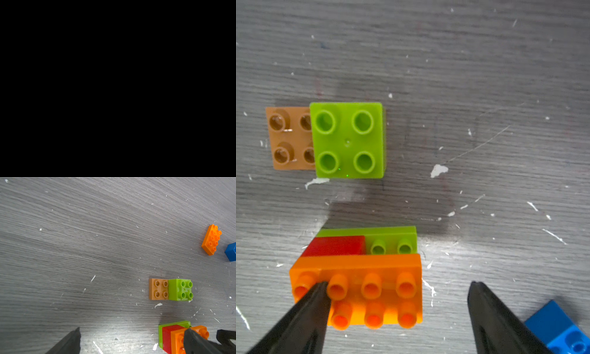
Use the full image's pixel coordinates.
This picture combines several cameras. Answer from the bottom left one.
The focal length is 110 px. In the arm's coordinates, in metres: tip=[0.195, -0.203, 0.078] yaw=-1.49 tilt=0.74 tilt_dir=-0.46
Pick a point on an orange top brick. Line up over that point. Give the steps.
Orange top brick: pixel (176, 344)
Spot straight below the gripper: (109, 320)
Gap right in the image ≈ 0.081 m
Gap up in the image ≈ -0.029 m
Image right, in the arm's axes = (cos(yaw), sin(yaw)) = (cos(-1.49), sin(-1.49)) = (0.081, -0.997)
Image up, in the arm's axes = (-sin(yaw), cos(yaw)) = (0.997, 0.081)
Move = gap right · image right + gap up · image up = 0.081 · (0.081, -0.997) + (-0.029) · (0.997, 0.081) = (-0.022, -0.083) m
New position = tip + move = (0.195, -0.203) + (-0.022, -0.083) = (0.173, -0.286) m
Distance to move = √((-0.022)² + (-0.083)²) = 0.086 m
Lined up to begin with (within 0.02 m)? 0.086 ≥ 0.02, so no
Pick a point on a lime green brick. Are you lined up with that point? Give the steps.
Lime green brick: pixel (180, 290)
Spot straight below the gripper: (109, 320)
Gap right in the image ≈ 0.101 m
Gap up in the image ≈ 0.038 m
Image right, in the arm's axes = (cos(yaw), sin(yaw)) = (cos(-1.49), sin(-1.49)) = (0.081, -0.997)
Image up, in the arm's axes = (-sin(yaw), cos(yaw)) = (0.997, 0.081)
Move = gap right · image right + gap up · image up = 0.101 · (0.081, -0.997) + 0.038 · (0.997, 0.081) = (0.046, -0.098) m
New position = tip + move = (0.195, -0.203) + (0.046, -0.098) = (0.241, -0.301) m
Distance to move = √(0.046² + (-0.098)²) = 0.108 m
Lined up (within 0.02 m)? 0.108 ≥ 0.02, so no
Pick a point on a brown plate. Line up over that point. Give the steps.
Brown plate: pixel (157, 289)
Spot straight below the gripper: (109, 320)
Gap right in the image ≈ 0.075 m
Gap up in the image ≈ 0.040 m
Image right, in the arm's axes = (cos(yaw), sin(yaw)) = (cos(-1.49), sin(-1.49)) = (0.081, -0.997)
Image up, in the arm's axes = (-sin(yaw), cos(yaw)) = (0.997, 0.081)
Move = gap right · image right + gap up · image up = 0.075 · (0.081, -0.997) + 0.040 · (0.997, 0.081) = (0.046, -0.072) m
New position = tip + move = (0.195, -0.203) + (0.046, -0.072) = (0.241, -0.275) m
Distance to move = √(0.046² + (-0.072)²) = 0.085 m
Lined up to begin with (within 0.02 m)? 0.085 ≥ 0.02, so no
